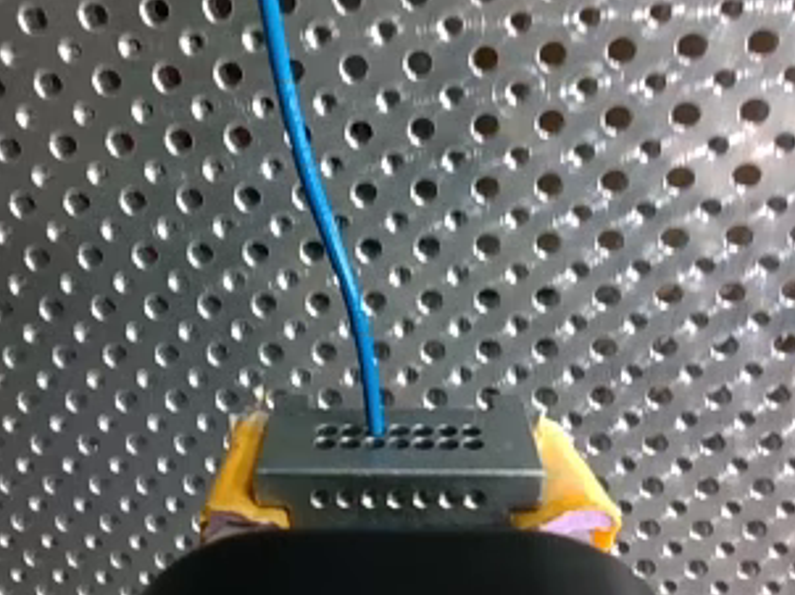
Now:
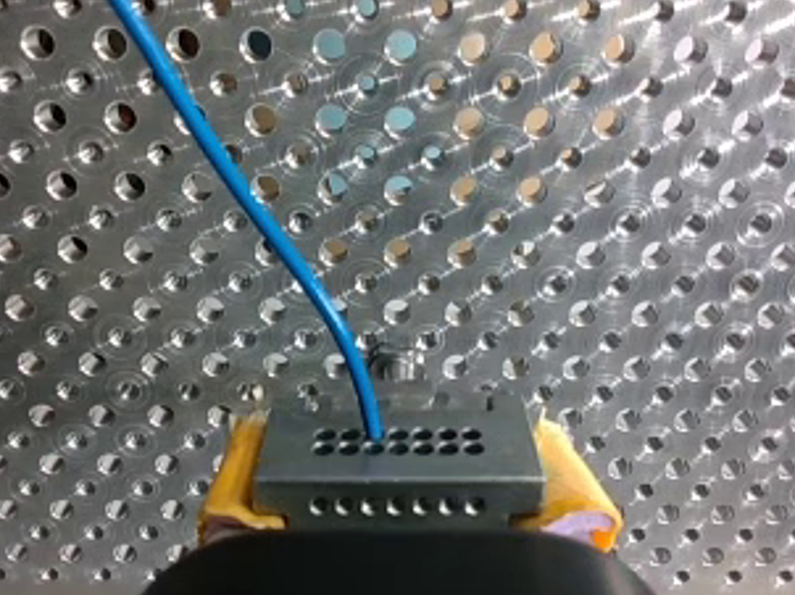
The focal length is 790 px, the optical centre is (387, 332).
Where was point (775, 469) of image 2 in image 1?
out of view
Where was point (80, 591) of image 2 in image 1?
out of view
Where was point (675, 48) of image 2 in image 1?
out of view
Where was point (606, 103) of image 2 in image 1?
out of view
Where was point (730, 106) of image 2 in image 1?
out of view
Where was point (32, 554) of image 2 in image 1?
out of view
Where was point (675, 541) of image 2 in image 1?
out of view
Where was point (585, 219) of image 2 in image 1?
out of view
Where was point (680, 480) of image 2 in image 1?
out of view
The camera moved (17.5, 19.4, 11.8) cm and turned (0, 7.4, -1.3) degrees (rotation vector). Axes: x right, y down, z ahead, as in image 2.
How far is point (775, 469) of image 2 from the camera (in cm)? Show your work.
Same point in image 1: out of view, so can't triangulate
Estimated depth ≈ 28.5 cm
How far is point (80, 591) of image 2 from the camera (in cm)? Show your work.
Same point in image 1: out of view, so can't triangulate
Estimated depth ≈ 30.8 cm
